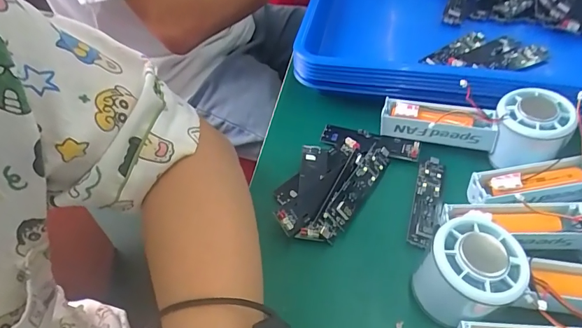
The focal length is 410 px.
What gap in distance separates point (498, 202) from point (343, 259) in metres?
0.126

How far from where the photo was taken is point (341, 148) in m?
0.377

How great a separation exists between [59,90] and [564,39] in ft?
1.536

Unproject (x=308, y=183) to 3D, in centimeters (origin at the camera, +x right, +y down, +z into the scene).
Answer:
(1.5, 1.7, 34.8)

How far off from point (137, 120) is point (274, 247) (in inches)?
5.71

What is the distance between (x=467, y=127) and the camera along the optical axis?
0.353 m

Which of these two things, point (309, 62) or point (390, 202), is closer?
point (390, 202)

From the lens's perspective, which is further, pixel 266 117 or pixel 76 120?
pixel 266 117

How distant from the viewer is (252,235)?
303 mm

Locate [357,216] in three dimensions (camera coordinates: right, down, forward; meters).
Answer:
(0.053, 0.042, 0.333)

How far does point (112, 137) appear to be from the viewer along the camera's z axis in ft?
0.851

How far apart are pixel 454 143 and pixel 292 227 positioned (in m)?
0.170

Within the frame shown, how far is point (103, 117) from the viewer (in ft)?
0.829

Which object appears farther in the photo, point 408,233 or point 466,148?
point 466,148

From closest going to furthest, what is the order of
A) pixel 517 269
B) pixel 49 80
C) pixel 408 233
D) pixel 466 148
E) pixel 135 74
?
pixel 49 80 → pixel 517 269 → pixel 135 74 → pixel 408 233 → pixel 466 148

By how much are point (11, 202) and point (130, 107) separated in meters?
0.089

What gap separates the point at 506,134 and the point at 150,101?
0.281 meters

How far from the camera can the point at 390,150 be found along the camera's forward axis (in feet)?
1.233

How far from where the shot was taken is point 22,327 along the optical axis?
28.1cm

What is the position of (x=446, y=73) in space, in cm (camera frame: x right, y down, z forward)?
(13.9, -8.1, 36.7)

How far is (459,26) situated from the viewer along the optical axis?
461mm

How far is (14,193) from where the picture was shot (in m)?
0.244

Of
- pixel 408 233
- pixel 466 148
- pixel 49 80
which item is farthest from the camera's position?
pixel 466 148
